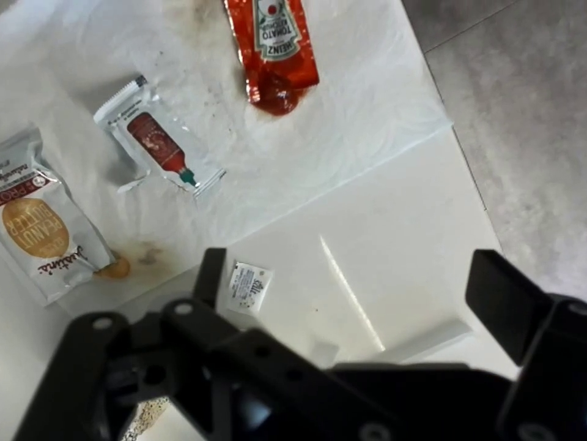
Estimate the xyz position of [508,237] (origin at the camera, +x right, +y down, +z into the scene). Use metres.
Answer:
(0.588, 0.047, 1.279)

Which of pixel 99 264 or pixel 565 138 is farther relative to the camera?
pixel 565 138

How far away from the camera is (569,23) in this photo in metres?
1.068

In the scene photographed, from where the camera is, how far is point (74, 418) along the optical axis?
77mm

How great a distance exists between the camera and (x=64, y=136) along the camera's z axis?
10.10 inches

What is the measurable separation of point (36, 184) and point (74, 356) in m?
0.202

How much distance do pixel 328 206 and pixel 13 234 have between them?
0.198 metres

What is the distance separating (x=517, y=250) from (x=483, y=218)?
44.04 inches

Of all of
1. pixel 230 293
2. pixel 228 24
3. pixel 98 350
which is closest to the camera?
pixel 98 350

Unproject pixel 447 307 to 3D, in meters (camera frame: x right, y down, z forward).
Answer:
(0.108, 0.062, 0.325)

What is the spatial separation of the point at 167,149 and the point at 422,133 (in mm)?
147

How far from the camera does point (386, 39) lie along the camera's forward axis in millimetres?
249

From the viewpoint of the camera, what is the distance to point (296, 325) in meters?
0.324

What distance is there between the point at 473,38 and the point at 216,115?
0.988 m

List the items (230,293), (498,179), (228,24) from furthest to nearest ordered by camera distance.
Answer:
(498,179), (230,293), (228,24)

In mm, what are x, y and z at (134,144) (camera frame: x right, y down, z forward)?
(-90, -43, 247)

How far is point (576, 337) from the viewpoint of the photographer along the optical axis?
0.102 metres

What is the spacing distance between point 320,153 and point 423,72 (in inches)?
2.83

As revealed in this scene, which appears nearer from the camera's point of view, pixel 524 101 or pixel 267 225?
pixel 267 225

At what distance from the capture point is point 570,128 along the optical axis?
3.823 ft

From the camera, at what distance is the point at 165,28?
23.9cm

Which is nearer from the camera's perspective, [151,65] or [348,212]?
[151,65]

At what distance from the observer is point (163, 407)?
0.330 meters
